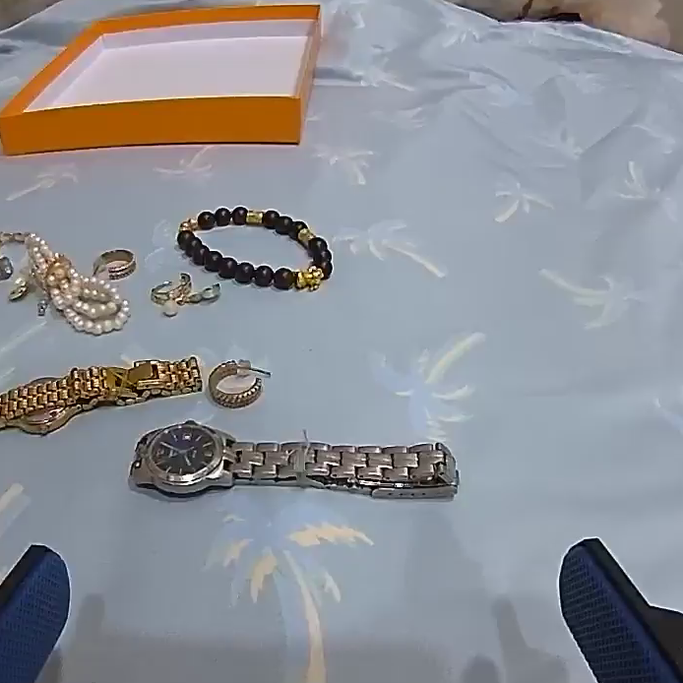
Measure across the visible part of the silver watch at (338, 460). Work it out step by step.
Actual span ≈ 9.2 cm
Edges: (133, 457), (454, 462)
Apparent span = sqrt((454 - 133)^2 + (462 - 457)^2) = 321 px
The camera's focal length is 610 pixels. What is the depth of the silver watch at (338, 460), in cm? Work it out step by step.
Depth = focal length * actual span / apparent span = 610 * 9.2 / 321 = 17.5 cm
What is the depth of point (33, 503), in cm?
16.3
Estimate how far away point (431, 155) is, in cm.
34.7
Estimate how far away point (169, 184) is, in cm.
31.5
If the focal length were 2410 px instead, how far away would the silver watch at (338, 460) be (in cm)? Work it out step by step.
Depth = focal length * actual span / apparent span = 2410 * 9.2 / 321 = 69.1 cm
